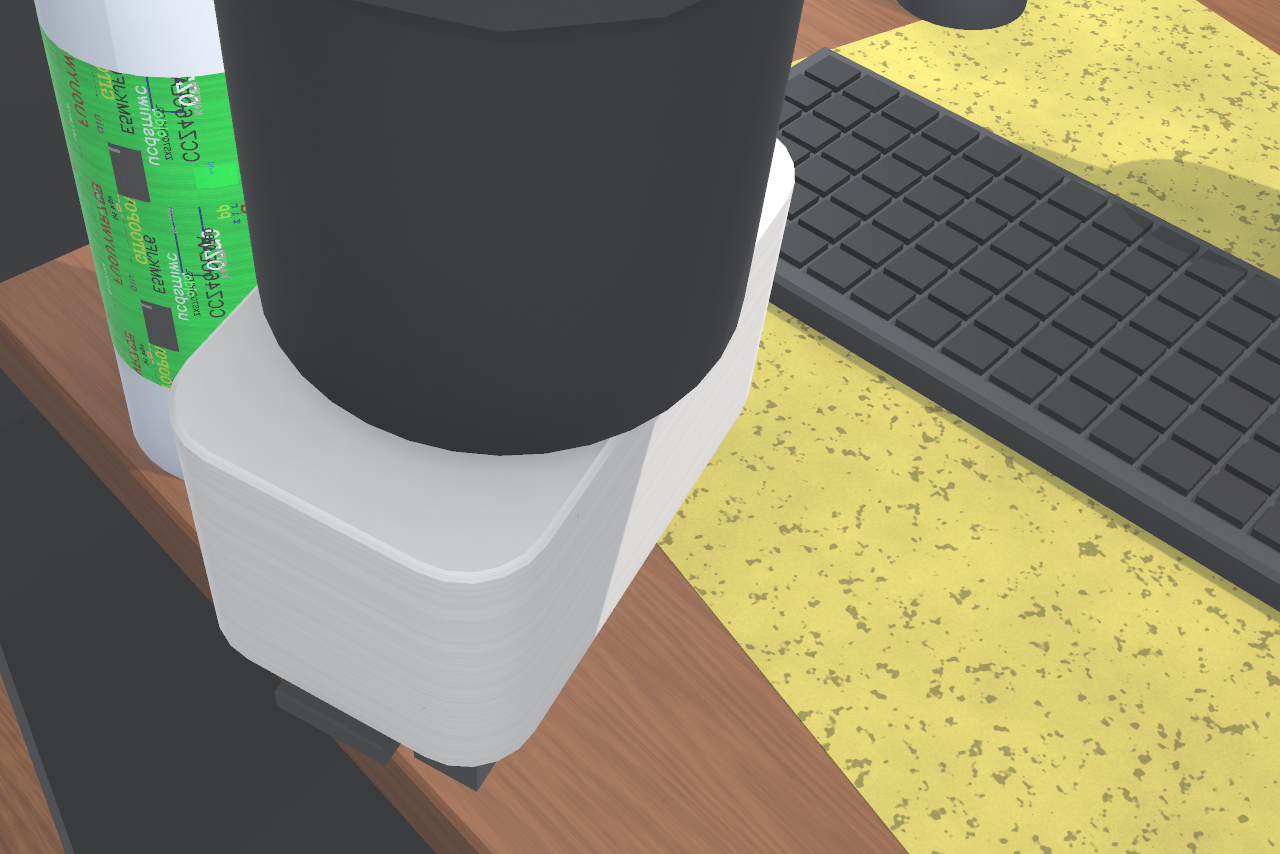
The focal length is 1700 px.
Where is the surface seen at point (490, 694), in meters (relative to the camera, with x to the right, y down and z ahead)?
(-0.022, 0.039, 0.246)

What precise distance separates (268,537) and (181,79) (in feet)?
0.720

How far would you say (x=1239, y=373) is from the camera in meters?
0.560

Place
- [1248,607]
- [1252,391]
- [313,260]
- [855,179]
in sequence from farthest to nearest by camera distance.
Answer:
[855,179], [1252,391], [1248,607], [313,260]

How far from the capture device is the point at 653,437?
0.254 meters

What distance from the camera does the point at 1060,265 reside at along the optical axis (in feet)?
1.953

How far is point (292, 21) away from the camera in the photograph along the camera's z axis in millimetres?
177

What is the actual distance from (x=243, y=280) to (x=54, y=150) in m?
0.245

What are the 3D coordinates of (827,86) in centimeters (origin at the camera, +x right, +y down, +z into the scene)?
(7.4, -13.4, 67.0)

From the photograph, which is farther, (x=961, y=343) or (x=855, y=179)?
(x=855, y=179)

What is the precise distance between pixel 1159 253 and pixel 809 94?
0.149m

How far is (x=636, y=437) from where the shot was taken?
24.4 cm

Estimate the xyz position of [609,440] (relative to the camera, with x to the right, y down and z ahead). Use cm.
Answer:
(-0.4, 0.2, 23.4)

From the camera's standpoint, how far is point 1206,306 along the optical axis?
0.584 metres

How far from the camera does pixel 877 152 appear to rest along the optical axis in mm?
637

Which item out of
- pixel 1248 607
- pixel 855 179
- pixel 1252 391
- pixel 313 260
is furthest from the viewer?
pixel 855 179

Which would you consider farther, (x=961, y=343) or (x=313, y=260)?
(x=961, y=343)

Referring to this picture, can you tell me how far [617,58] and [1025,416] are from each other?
39.3cm

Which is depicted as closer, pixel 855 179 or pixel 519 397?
pixel 519 397

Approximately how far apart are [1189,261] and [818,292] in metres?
0.137

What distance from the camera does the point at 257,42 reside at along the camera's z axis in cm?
18.5

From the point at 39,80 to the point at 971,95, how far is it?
368mm

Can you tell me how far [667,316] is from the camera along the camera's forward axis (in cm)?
21.5
